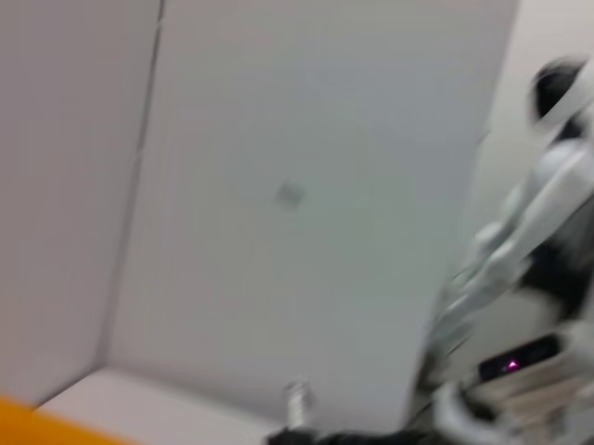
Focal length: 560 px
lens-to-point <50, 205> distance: 54.3 cm.
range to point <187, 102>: 67.6 cm.
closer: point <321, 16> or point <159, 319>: Point <321, 16>.
